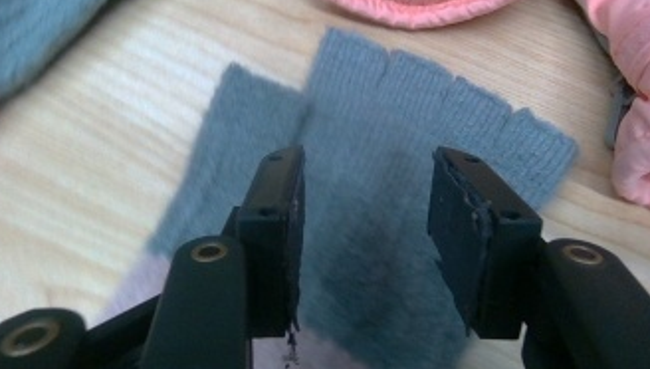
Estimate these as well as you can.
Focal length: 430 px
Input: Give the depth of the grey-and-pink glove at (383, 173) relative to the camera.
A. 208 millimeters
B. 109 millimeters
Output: B.
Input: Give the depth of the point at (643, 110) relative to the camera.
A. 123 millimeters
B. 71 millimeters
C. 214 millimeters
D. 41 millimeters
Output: A.
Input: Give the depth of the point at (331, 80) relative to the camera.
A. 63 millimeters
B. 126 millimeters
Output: B.
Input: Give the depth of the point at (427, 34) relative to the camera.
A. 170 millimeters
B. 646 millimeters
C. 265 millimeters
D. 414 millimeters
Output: A.
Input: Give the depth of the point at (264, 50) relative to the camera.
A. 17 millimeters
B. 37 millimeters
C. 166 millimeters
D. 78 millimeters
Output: C.
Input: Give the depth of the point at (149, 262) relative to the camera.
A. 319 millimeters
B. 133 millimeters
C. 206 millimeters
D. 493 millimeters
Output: B.
